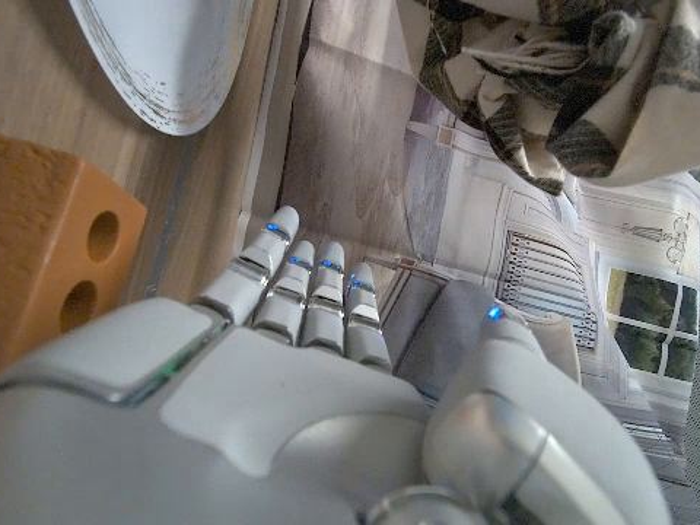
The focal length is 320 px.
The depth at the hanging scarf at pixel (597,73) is 20 centimetres.
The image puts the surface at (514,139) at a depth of 29 centimetres.
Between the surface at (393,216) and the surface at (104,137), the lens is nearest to the surface at (104,137).
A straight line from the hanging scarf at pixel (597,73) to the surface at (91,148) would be 31 centimetres long.
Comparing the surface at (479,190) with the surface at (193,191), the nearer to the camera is the surface at (193,191).
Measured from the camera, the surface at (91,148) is 18 centimetres away.
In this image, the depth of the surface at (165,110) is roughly 22 centimetres.
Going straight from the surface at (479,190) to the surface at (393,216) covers 14 centimetres.
